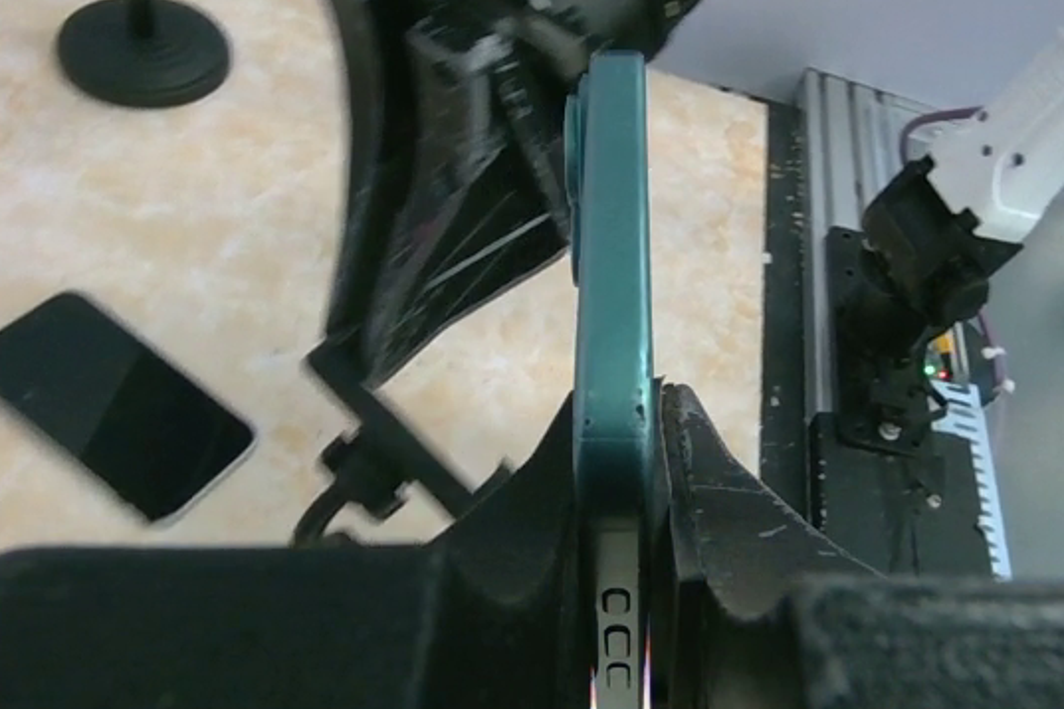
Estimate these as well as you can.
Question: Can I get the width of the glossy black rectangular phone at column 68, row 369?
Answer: 67 mm

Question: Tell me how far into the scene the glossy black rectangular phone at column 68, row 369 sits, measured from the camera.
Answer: 456 mm

